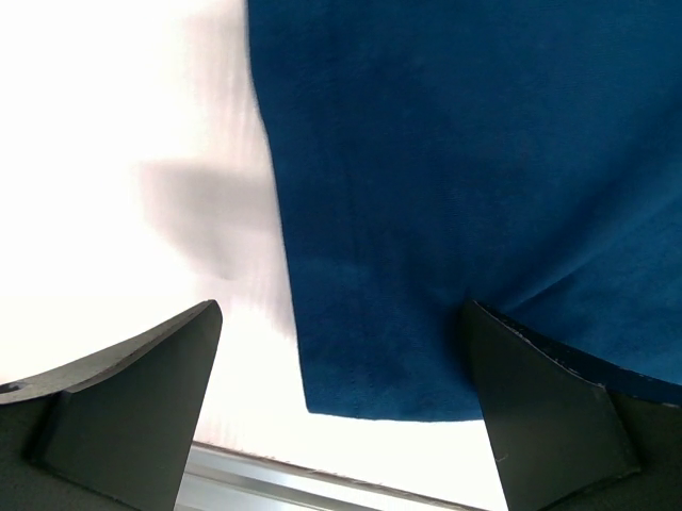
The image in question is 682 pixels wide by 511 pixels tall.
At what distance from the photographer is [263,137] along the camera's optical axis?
14.0 cm

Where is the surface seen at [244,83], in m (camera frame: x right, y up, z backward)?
(-0.032, 0.058, -0.135)

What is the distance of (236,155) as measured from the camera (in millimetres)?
144

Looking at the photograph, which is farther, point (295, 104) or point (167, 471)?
point (295, 104)

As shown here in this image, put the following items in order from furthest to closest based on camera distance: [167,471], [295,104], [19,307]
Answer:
[19,307], [295,104], [167,471]

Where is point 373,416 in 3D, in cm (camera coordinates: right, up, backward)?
(1.2, -6.1, -16.5)

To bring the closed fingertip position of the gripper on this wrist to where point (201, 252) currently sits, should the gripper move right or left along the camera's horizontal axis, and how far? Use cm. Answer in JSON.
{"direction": "left", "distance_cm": 5.2}

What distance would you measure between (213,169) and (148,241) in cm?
4.1

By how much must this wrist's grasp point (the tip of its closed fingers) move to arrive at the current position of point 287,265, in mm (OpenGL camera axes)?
(-19, 16, -6)

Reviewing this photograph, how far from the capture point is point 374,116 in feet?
0.42

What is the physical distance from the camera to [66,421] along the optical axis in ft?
0.23

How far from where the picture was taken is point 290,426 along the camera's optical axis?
0.18 meters

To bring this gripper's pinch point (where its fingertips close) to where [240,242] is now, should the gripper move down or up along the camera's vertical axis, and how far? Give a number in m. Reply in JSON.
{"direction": "up", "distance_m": 0.025}

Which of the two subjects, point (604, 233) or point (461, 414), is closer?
point (604, 233)

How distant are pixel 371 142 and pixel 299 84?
0.03m

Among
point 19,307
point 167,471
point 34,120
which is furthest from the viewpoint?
point 19,307

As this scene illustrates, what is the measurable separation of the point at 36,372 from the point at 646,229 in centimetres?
25.3

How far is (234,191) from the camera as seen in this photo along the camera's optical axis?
0.15 metres

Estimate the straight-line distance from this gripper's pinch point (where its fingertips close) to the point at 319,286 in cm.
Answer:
1.1

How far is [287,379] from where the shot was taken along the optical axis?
0.17 m

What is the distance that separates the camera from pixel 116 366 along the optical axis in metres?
0.09

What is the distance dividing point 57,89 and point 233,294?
9.6 cm

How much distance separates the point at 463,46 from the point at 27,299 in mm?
200

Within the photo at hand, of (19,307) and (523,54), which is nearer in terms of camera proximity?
(523,54)

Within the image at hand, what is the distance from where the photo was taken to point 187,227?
0.16 m

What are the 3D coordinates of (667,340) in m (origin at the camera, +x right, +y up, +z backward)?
(0.107, -0.026, -0.136)
